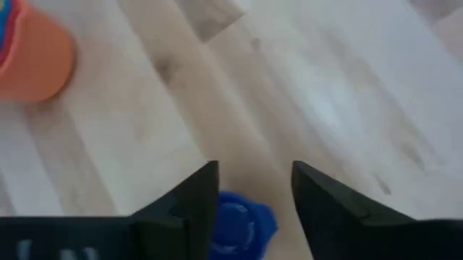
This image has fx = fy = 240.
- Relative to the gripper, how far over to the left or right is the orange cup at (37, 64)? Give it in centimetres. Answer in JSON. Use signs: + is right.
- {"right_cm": -16.2}
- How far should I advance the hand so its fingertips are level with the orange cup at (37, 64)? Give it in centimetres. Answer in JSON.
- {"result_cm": 8.9}
